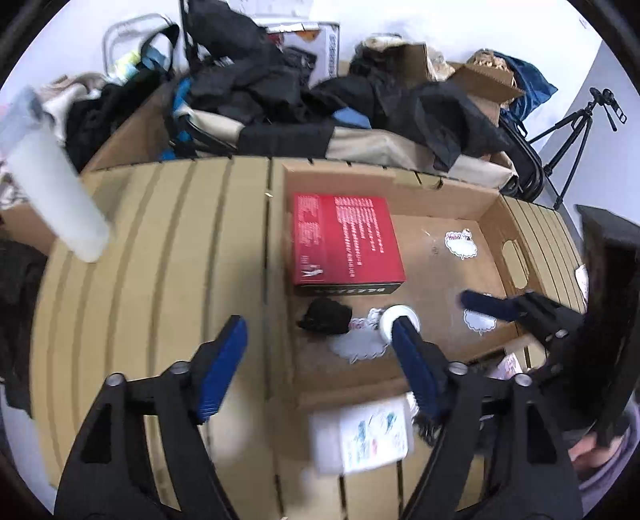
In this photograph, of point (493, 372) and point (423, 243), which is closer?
point (493, 372)

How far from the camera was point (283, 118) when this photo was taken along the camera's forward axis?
1.235 ft

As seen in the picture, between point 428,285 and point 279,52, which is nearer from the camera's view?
point 428,285

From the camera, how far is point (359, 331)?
22.9cm

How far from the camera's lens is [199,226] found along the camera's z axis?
26.3 centimetres

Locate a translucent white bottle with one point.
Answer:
(60, 188)

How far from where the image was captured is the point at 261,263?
25.2cm

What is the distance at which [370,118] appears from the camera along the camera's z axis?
21.34 inches

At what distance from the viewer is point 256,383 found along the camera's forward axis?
0.635 feet

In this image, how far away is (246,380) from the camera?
19.4cm

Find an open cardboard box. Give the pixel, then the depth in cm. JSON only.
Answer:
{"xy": [400, 188], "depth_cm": 27.0}

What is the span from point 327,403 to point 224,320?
0.13m

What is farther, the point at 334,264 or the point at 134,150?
the point at 134,150

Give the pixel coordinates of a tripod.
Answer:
[572,136]

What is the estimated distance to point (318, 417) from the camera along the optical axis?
0.15 m

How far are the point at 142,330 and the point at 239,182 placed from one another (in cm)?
21.6

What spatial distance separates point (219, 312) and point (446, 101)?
43.7 cm

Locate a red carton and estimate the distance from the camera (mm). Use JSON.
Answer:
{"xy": [344, 240], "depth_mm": 234}

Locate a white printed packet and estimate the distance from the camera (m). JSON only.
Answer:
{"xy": [360, 436], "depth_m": 0.146}

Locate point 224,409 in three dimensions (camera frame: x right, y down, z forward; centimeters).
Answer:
(-8.3, 13.7, 17.6)

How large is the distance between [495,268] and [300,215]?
0.29 metres

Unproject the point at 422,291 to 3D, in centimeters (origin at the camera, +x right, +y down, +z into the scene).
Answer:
(11.9, 4.1, 26.1)
